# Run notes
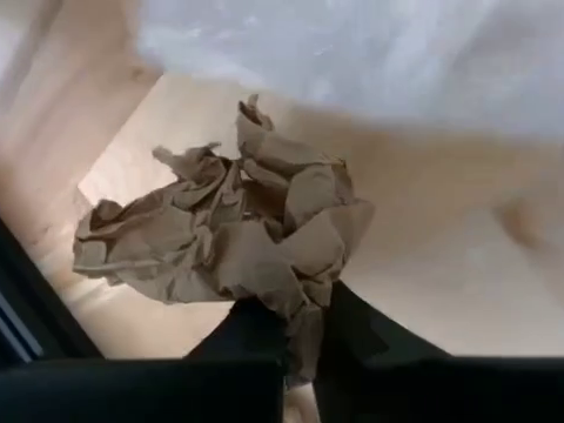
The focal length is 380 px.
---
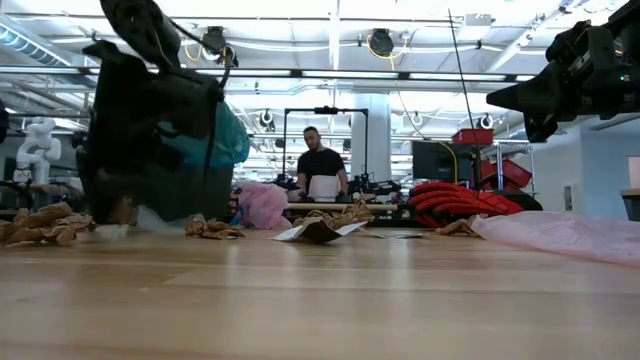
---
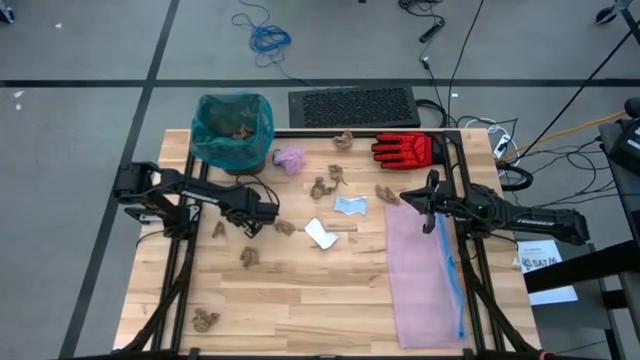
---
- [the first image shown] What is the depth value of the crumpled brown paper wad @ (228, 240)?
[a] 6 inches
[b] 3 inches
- b
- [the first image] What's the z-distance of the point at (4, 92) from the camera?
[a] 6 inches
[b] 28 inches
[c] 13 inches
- a
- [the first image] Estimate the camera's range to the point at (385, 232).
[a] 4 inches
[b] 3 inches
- a
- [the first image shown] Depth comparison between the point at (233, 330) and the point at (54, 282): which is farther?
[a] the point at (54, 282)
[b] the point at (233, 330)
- a
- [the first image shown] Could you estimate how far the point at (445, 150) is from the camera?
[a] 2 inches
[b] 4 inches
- b
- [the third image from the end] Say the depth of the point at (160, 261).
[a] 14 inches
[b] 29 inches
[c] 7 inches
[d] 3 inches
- d
